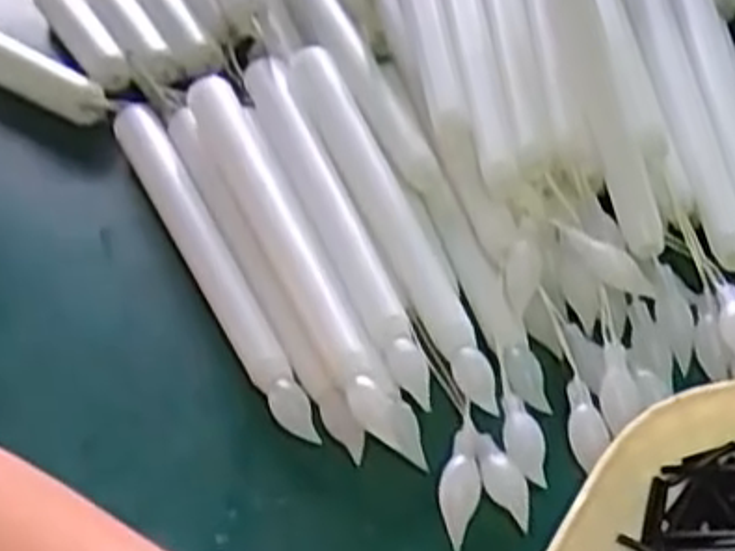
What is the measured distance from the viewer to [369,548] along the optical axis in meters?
0.283

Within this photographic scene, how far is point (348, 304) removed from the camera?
12.63 inches

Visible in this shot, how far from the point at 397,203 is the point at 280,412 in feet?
0.283

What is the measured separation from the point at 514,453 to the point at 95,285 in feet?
0.541

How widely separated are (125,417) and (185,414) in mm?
18

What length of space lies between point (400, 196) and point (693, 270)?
0.323 ft

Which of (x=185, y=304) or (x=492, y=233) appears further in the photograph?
(x=185, y=304)

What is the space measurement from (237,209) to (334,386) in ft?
0.302

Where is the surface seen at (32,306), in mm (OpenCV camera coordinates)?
(-113, 11, 379)

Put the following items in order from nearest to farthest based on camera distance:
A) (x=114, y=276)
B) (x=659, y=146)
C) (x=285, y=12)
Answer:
(x=659, y=146) → (x=114, y=276) → (x=285, y=12)

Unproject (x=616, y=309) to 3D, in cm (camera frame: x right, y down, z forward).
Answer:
(7.4, 1.0, 32.0)

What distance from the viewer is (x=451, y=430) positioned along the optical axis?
0.979 feet

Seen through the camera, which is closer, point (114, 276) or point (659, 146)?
point (659, 146)

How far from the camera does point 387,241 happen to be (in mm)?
353

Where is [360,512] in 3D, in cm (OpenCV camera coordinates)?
(-0.2, 6.3, 28.9)

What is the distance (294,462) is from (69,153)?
0.198 meters

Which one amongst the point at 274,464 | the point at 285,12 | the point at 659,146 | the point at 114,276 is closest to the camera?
the point at 274,464

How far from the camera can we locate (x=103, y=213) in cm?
39.7

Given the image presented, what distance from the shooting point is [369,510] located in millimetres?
288

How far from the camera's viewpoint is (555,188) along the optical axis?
349 millimetres

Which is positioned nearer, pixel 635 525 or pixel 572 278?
pixel 635 525

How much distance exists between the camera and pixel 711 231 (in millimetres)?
330

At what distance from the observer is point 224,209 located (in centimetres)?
37.8
